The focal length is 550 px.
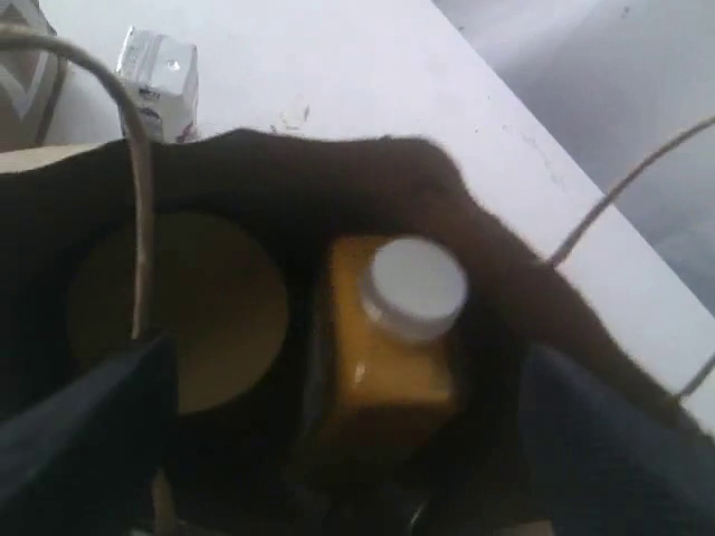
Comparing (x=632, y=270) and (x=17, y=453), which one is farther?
(x=632, y=270)

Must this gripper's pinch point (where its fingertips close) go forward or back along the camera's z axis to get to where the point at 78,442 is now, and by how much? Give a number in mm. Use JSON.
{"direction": "back", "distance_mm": 39}

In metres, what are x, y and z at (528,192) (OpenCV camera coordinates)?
(0.165, -0.047, 0.527)

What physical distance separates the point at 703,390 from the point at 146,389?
1.727 ft

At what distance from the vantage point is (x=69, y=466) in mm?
78

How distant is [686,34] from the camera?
492mm

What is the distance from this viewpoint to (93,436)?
0.085 meters

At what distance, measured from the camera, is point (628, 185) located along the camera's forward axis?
61.7 cm

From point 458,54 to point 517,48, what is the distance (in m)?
0.088

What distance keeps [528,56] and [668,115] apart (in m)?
0.159

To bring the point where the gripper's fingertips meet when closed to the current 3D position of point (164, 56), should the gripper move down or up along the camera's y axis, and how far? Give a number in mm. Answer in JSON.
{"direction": "up", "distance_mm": 151}

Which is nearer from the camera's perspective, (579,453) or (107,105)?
(579,453)

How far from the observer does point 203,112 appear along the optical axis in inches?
18.64

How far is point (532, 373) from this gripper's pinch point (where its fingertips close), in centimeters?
3.9

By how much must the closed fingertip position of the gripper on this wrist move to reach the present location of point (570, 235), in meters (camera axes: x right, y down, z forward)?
(0.198, -0.038, 0.389)

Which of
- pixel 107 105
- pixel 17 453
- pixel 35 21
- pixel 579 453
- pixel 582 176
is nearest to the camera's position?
pixel 17 453

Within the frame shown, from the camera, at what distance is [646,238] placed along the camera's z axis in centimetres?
63.7

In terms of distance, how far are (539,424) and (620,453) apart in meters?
0.030

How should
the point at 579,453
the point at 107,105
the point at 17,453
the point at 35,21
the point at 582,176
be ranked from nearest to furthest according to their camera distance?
the point at 17,453 < the point at 579,453 < the point at 35,21 < the point at 107,105 < the point at 582,176

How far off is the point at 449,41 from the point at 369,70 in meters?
0.107

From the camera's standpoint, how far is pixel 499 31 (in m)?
0.630

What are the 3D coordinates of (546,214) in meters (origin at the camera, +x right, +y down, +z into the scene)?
(0.180, -0.025, 0.521)

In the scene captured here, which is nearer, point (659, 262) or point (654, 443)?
point (654, 443)

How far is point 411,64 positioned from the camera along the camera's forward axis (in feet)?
1.831

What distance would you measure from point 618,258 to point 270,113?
349 millimetres

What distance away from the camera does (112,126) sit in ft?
1.466

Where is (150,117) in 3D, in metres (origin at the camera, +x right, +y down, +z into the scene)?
(-0.136, -0.082, 0.367)
